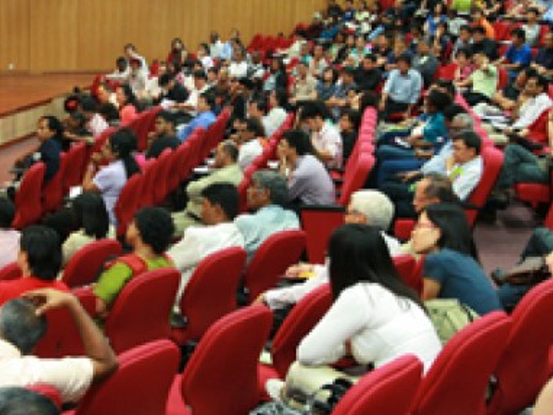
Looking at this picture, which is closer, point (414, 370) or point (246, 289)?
point (414, 370)

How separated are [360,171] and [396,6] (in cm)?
1639

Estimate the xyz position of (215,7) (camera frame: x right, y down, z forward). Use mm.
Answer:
(-1418, -4607, 21999)

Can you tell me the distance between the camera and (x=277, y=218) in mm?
5198

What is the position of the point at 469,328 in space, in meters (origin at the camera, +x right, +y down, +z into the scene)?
(0.56, 0.35, 2.83)

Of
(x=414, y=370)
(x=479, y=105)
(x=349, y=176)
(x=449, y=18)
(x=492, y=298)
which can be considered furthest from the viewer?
(x=449, y=18)

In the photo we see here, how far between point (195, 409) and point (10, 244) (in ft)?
7.04

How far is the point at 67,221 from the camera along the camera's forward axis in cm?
530

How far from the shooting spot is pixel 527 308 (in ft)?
10.6

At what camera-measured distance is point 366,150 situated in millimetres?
6871

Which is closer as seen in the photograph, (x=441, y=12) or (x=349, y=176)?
(x=349, y=176)

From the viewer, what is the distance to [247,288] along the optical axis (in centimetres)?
471

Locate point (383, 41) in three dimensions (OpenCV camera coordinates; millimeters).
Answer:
(1721, -2691, 15726)

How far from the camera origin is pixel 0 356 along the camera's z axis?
2.63 meters

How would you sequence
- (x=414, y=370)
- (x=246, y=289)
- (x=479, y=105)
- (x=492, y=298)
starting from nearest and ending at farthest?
(x=414, y=370) < (x=492, y=298) < (x=246, y=289) < (x=479, y=105)

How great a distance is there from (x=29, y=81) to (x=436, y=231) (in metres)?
14.4

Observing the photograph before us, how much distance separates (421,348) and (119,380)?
3.40 ft

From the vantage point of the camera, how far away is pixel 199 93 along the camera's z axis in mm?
12256

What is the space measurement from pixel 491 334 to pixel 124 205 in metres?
4.37

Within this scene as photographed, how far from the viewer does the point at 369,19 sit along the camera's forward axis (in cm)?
2131

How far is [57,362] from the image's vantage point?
264 centimetres

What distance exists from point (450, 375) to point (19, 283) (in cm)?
172

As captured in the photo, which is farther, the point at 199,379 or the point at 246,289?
the point at 246,289
